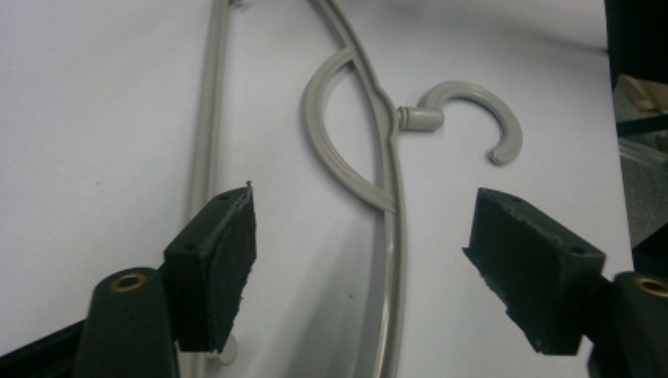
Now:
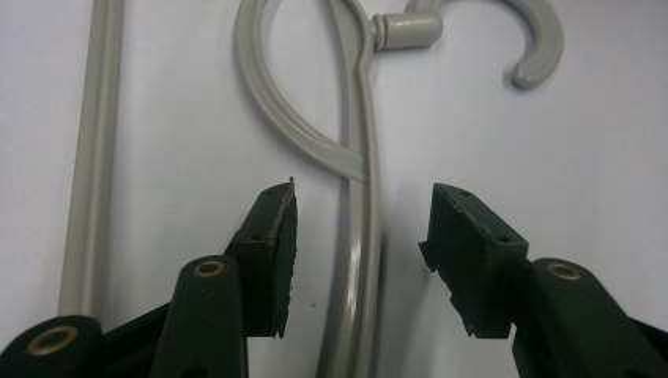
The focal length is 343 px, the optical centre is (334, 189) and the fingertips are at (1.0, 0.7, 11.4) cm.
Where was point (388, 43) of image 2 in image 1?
[408, 125]
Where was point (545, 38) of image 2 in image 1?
[511, 132]
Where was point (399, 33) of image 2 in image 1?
[416, 119]
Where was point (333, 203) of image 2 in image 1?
[370, 229]
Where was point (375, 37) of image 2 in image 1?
[400, 120]
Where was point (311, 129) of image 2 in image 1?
[356, 174]
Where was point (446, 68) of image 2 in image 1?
[446, 147]
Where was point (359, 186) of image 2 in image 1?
[391, 216]
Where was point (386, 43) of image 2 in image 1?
[407, 125]
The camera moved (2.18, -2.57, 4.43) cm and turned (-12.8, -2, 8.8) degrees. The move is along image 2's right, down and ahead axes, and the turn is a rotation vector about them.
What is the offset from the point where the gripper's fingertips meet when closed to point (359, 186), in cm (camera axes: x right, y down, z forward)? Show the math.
In image 1: (391, 216)
Lens distortion: small
With the camera's turn undone = (391, 216) rotated by (12.8, 2, -8.8) degrees = (402, 129)
Disparity in y = 129 − 186 = -57 px
Pixels from centre = 129 − 189 = -60 px
Depth = (focal length × move down − pixels from centre × move ahead) / disparity = (343 × (-2.57) − (-60) × 4.43) / (-57) = (-881.51 − (-265.8)) / (-57) = -615.71 / (-57) = 10.8 cm
Right of the camera = (x − centre x) × depth / focal length = (359 − 334) × 10.8 / 343 = 0.8 cm
Down from the camera = (y − centre y) × depth / focal length = (186 − 189) × 10.8 / 343 = -0.1 cm
From the fingertips = (right, down, depth) − fingertips = (0.8, -0.1, 10.8) − (1.0, 0.7, 11.4) = (-0.2, -0.8, -0.6) cm
If I closed now, would that point be between the fingertips? yes
